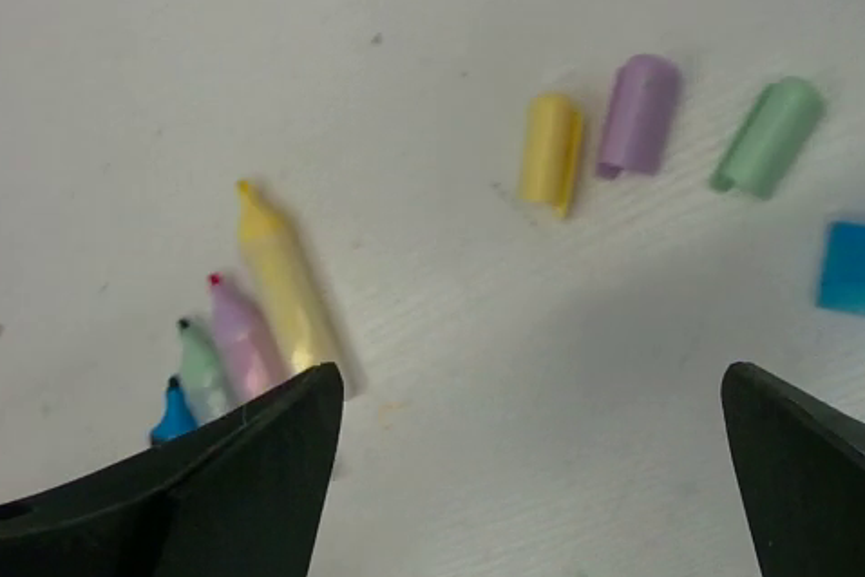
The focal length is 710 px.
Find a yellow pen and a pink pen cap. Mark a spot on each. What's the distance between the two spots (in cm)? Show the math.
Yellow pen: pixel (272, 252), depth ~ 29.3 cm
Pink pen cap: pixel (645, 93), depth ~ 24.4 cm
Difference across the image ~ 15.6 cm
Depth difference = 29.3 - 24.4 = 4.9 cm
Straight-line distance = sqrt(difference across the image**2 + depth difference**2) = sqrt(15.6**2 + 4.9**2) = 16.4 cm
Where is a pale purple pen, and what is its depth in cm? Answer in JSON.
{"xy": [243, 339], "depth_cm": 29.9}
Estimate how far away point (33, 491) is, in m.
0.352
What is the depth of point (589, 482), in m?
0.278
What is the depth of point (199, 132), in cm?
31.3
